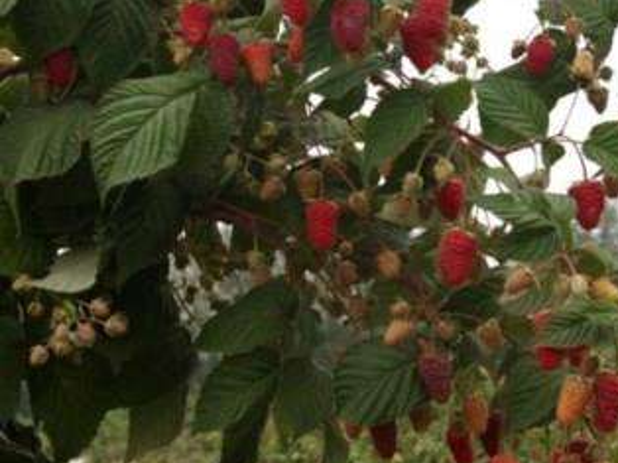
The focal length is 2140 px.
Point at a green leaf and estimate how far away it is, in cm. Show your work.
Position in the image: (144, 127)
Endpoints: (97, 180), (197, 71)
Size in pixels = sqrt((197 - 97)**2 + (180 - 71)**2) = 148 px
Actual size ~ 6.9 cm
Depth = focal length * actual size / size in pixels = 2140 * 6.9 / 148 = 99.8 cm
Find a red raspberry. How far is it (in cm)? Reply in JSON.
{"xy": [351, 24], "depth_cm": 95.1}
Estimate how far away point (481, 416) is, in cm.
102.5
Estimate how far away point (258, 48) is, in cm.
99.7
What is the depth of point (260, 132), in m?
1.12
